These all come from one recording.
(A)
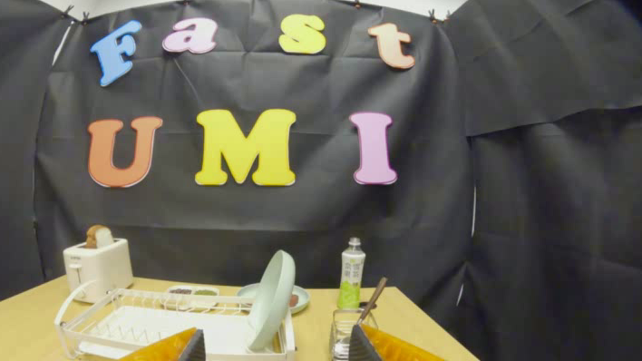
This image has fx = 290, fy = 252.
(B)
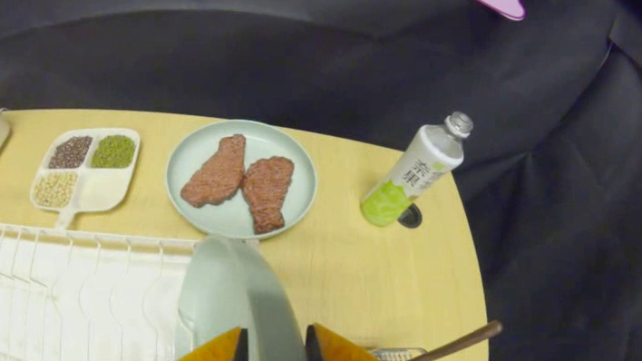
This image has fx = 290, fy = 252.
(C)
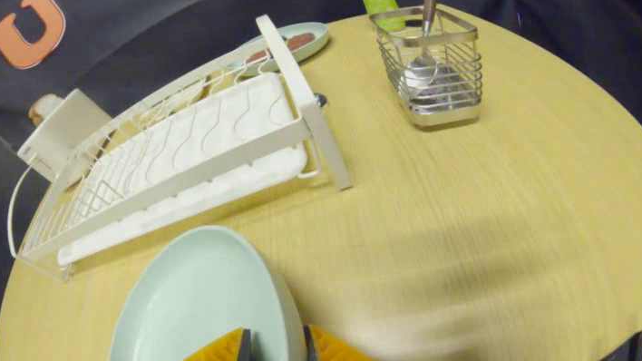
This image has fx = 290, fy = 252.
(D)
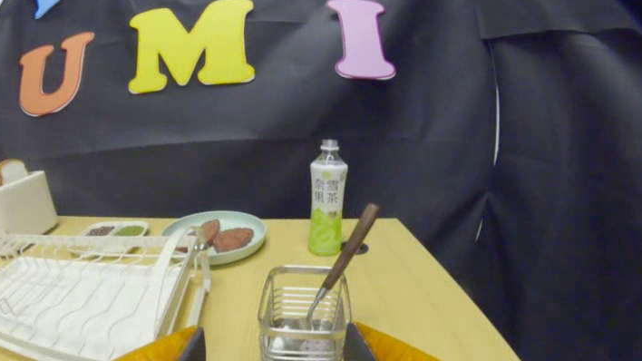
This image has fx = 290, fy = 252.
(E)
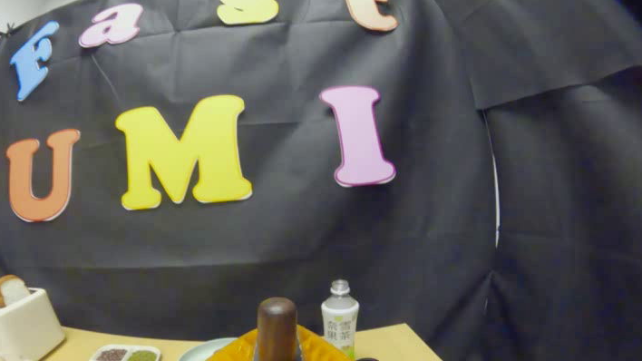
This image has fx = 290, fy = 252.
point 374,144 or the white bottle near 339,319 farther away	point 374,144
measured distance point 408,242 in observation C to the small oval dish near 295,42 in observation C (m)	0.469
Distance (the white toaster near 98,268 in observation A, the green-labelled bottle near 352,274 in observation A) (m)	0.661
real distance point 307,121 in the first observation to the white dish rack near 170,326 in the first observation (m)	0.851
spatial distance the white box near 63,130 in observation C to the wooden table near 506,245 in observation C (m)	0.710
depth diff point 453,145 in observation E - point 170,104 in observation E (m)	0.116
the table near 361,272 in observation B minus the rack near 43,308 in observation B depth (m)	0.198
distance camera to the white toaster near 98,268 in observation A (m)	0.542
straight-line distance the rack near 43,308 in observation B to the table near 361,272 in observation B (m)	0.431
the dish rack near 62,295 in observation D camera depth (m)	0.258
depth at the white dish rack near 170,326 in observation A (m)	0.478
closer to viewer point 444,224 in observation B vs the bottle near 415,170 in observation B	bottle near 415,170 in observation B
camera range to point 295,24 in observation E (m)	0.756
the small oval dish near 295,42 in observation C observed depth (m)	0.493
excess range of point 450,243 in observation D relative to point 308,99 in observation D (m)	0.136
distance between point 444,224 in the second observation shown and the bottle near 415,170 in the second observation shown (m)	0.228
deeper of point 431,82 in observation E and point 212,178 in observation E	point 431,82 in observation E
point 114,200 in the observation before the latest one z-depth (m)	0.673
